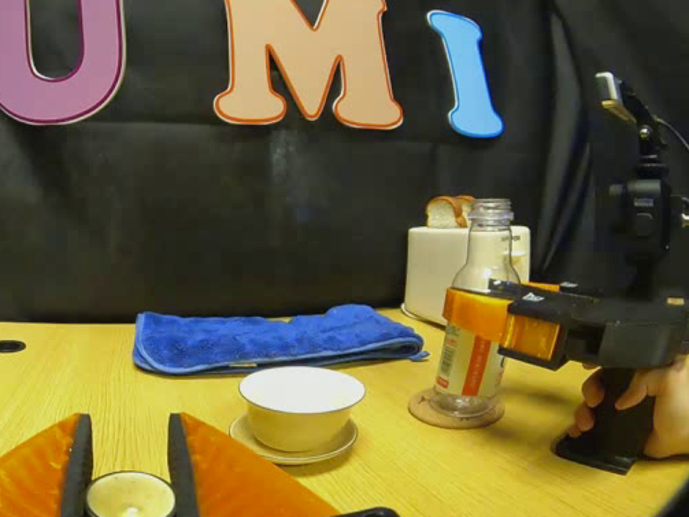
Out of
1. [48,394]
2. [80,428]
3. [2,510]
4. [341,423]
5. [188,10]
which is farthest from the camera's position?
[188,10]

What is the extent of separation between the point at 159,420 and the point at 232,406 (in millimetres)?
69

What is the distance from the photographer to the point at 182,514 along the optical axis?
0.084 meters

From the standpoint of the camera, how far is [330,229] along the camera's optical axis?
0.704m

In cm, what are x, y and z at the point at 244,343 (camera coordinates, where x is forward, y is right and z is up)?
(44.8, -10.1, -10.2)

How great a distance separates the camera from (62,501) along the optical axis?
3.02 inches

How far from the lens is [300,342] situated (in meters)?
0.467

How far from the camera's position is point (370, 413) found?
37.4 cm

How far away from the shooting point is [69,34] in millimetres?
437

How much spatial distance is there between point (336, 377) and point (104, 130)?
0.484 meters

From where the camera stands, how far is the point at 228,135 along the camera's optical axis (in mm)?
594

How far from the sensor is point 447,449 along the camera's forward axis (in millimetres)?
310

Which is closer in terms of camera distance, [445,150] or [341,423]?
[341,423]

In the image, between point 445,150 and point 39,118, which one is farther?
point 445,150

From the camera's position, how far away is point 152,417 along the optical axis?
318 mm

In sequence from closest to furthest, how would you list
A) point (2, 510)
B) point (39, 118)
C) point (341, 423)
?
point (2, 510), point (341, 423), point (39, 118)

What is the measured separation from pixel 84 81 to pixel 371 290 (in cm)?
58.4

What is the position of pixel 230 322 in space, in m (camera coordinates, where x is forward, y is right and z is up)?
(0.550, -0.144, -0.095)

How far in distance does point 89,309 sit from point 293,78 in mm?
512

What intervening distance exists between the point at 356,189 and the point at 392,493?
54.1 centimetres

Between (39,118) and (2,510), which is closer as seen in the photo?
(2,510)

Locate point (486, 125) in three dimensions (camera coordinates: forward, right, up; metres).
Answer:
(0.825, 0.313, 0.276)

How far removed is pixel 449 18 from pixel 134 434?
3.078 ft
